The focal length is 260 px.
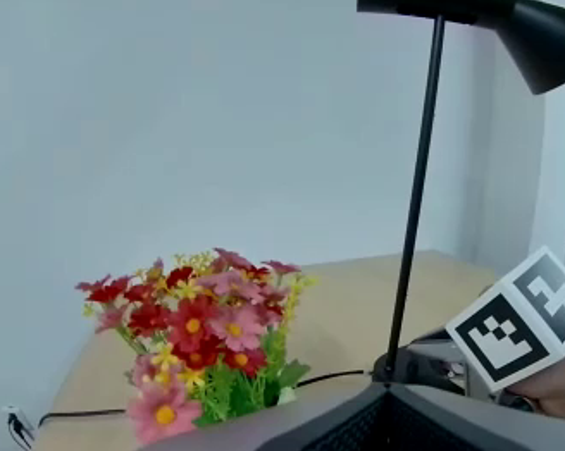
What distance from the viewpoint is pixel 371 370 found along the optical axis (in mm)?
278

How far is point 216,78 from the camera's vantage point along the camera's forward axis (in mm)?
627

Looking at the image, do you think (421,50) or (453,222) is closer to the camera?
(421,50)

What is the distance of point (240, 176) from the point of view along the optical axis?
671mm

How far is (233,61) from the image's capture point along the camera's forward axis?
628 mm

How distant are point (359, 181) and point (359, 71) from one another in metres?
0.33

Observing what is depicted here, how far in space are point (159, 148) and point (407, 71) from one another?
2.425ft

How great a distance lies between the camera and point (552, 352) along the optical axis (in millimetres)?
78

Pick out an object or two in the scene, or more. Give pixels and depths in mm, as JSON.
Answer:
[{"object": "lamp", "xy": [422, 162], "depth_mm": 216}]

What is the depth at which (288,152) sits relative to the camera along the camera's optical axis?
686 millimetres

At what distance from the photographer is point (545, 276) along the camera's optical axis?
9.9 cm

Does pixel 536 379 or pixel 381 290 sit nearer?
pixel 536 379

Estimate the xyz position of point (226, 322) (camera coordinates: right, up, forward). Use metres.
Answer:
(-0.032, -0.051, 0.141)

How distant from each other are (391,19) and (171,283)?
93.8 centimetres

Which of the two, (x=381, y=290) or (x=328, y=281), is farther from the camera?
(x=328, y=281)

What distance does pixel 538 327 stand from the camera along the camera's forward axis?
0.09m

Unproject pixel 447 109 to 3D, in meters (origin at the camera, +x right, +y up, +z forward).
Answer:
(0.551, 0.446, 0.774)

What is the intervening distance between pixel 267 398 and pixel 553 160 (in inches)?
48.19
